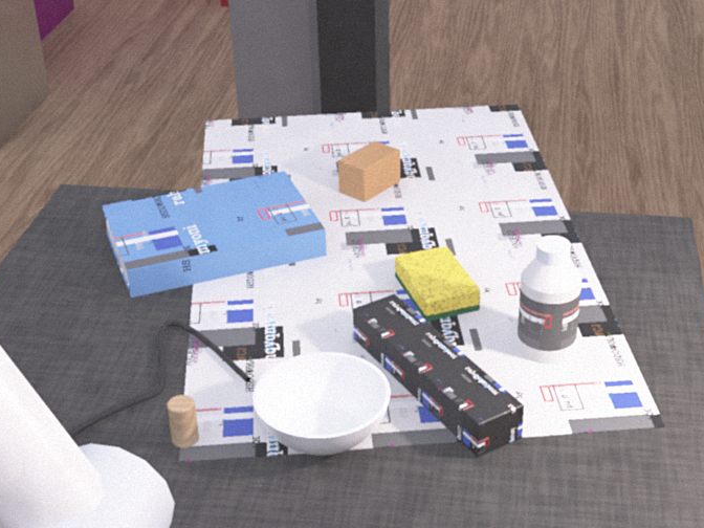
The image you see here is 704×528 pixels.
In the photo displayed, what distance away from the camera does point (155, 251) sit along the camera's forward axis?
1.22 metres

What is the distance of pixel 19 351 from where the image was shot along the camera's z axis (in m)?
1.13

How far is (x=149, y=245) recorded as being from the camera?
122.7cm

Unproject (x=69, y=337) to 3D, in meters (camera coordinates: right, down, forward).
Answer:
(-0.274, 0.072, 1.149)

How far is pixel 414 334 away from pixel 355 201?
325 millimetres

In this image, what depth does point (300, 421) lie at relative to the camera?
1023 millimetres

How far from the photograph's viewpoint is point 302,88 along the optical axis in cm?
260.0

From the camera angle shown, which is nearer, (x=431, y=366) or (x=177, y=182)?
(x=431, y=366)

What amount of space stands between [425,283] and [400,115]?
44.8 cm

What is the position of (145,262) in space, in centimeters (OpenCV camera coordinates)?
(-21.0, -0.2, 119.9)

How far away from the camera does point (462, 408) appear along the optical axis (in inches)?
38.63

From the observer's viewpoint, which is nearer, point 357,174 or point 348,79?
point 357,174

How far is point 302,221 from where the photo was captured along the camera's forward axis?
1261mm

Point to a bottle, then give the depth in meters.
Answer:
(549, 304), 1.054 meters

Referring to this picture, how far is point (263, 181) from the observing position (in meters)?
1.34

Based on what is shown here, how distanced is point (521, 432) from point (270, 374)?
0.723ft

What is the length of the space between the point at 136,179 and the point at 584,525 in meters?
2.07

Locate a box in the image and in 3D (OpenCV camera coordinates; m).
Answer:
(369, 171), at (0.020, -0.106, 1.345)

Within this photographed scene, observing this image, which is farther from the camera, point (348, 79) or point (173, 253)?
point (348, 79)
